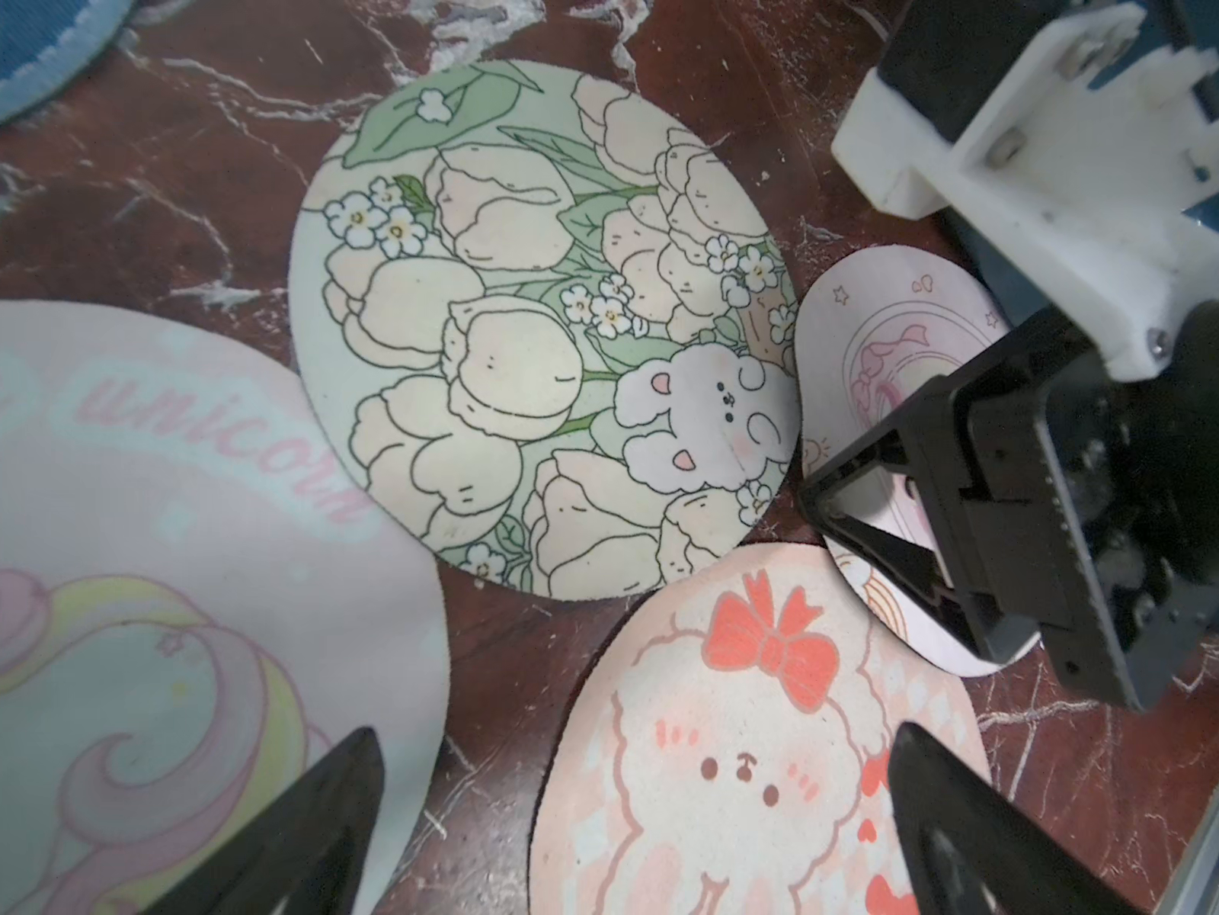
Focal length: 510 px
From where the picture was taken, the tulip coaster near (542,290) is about 174 mm away.
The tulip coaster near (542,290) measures 178 mm across.
